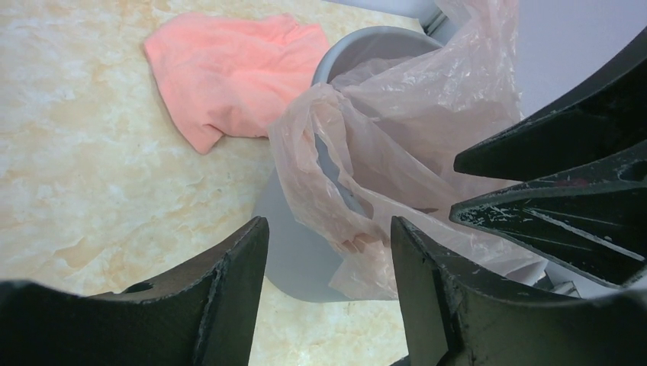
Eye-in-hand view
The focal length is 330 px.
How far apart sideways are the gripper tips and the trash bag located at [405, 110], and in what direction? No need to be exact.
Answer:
right by 0.05 metres
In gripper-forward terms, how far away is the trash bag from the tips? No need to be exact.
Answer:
0.08 metres
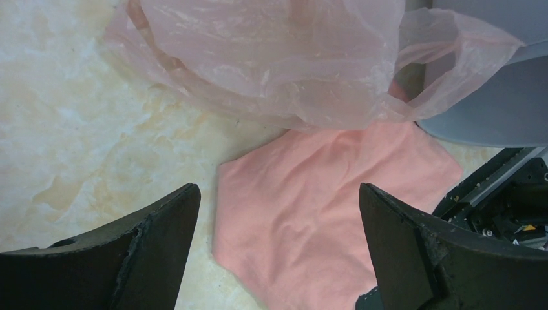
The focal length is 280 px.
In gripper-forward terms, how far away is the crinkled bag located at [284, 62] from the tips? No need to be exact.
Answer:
0.13 metres
